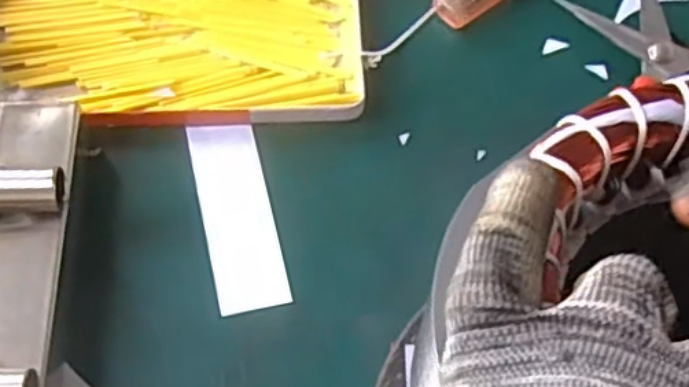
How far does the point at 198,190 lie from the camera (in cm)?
37.4

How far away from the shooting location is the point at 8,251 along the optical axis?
0.326m

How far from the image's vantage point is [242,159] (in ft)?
1.262

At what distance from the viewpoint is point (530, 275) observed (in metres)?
0.185

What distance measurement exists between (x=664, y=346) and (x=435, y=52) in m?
0.273

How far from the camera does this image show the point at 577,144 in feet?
0.718

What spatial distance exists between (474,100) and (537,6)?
0.074m

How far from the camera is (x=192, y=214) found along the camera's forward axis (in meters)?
0.367

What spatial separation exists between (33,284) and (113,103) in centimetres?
11.2

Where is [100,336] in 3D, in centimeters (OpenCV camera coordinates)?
(-10.6, 6.3, 33.4)

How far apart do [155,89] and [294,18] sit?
0.084m

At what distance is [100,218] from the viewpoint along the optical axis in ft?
1.209

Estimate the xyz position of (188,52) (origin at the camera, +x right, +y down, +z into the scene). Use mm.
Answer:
(-82, -72, 413)

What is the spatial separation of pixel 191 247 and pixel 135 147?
65 mm

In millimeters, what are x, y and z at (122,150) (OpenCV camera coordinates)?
(-110, -21, 387)

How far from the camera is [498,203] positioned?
191mm

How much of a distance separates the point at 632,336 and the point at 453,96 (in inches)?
9.91

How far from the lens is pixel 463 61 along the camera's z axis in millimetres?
423
